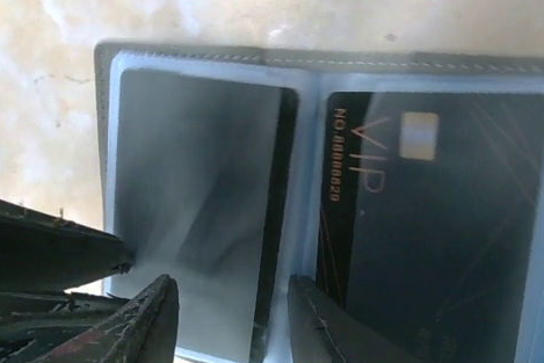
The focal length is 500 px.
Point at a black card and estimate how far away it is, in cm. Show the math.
Position in the image: (433, 153)
Opposite edges: (321, 225), (531, 238)
Size in pixels = √((531 - 321)² + (238 - 225)²) = 210 px
True size ≈ 5.1 cm
Depth = focal length × true size / size in pixels = 500 × 5.1 / 210 = 12.1 cm
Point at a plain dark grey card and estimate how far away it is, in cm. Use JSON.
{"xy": [204, 128], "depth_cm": 14.6}
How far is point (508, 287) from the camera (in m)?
0.115
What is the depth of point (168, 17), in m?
0.168
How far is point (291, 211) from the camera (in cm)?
14.2
